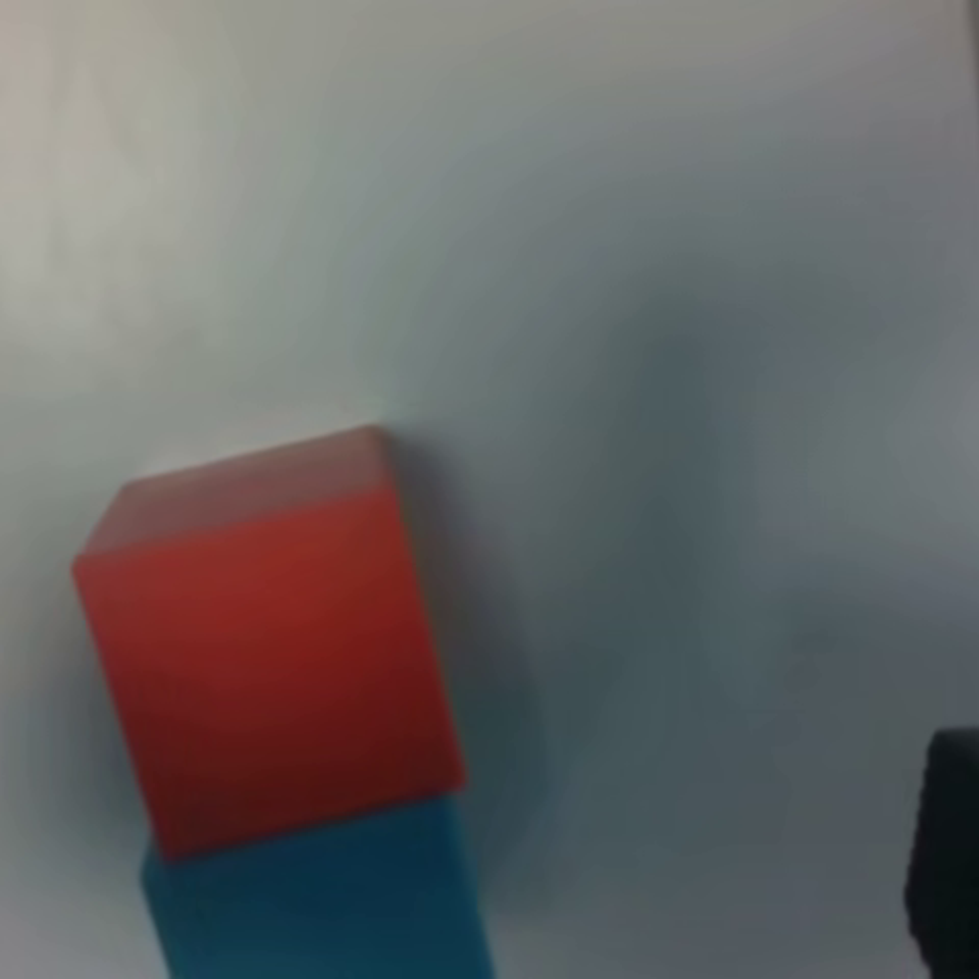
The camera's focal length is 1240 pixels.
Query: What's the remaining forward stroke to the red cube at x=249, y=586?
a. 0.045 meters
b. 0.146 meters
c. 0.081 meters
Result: a
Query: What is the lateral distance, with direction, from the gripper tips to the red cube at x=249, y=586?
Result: left by 0.014 meters
